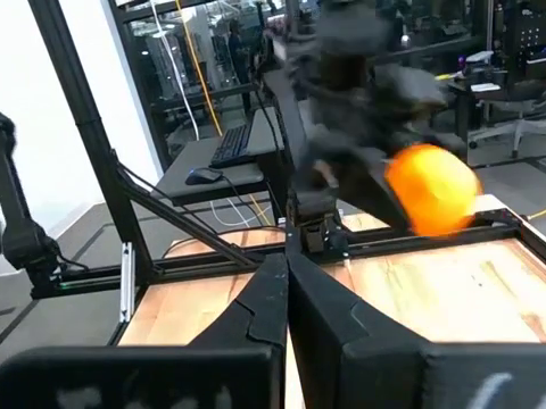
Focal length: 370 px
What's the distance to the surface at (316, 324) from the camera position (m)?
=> Approx. 0.073 m
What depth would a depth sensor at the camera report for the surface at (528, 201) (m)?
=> Approx. 2.427 m
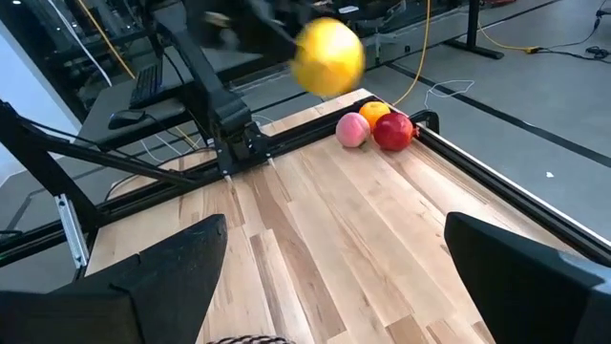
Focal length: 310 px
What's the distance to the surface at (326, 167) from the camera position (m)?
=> Approx. 0.681 m
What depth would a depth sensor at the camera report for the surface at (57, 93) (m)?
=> Approx. 2.943 m
